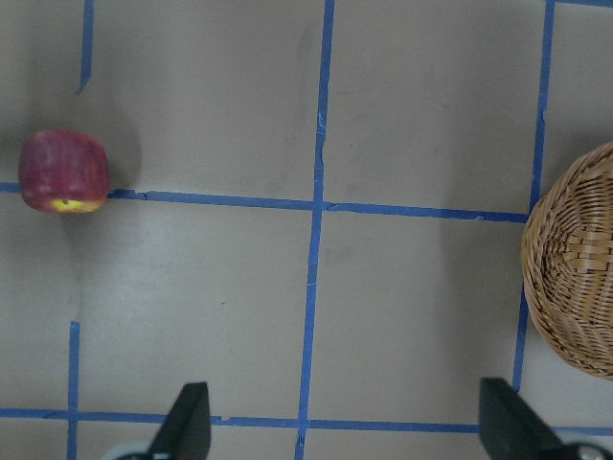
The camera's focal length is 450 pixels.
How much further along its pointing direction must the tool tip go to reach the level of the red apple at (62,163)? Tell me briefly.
Still 249 millimetres.

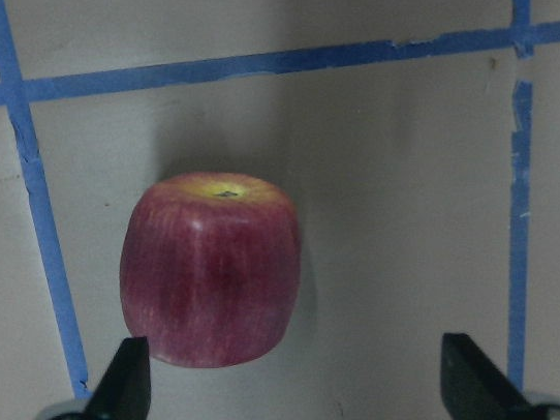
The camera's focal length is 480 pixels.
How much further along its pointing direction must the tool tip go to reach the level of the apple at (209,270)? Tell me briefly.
Still 12 millimetres.

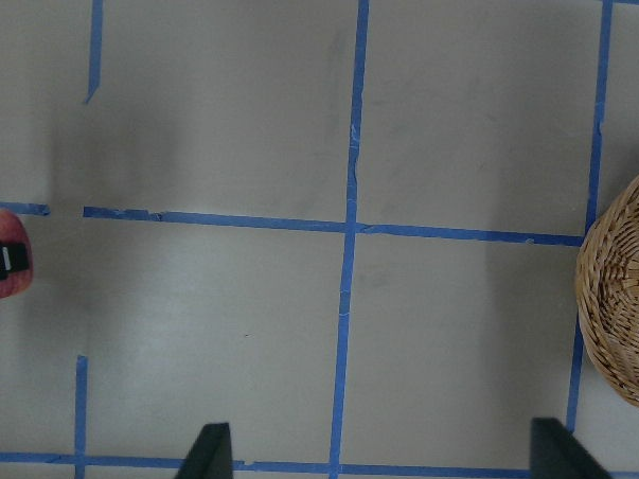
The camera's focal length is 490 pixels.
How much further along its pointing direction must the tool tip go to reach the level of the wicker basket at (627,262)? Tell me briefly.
Still 321 millimetres.

